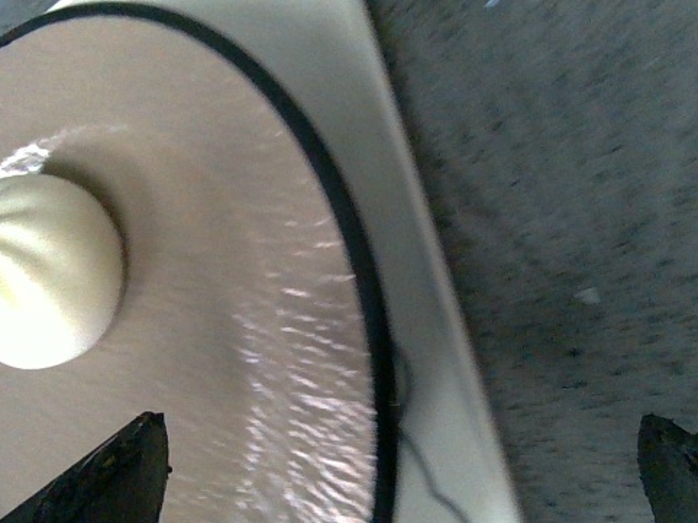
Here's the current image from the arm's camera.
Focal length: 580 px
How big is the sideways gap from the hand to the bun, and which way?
Left by 0.098 m
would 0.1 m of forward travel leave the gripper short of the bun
No
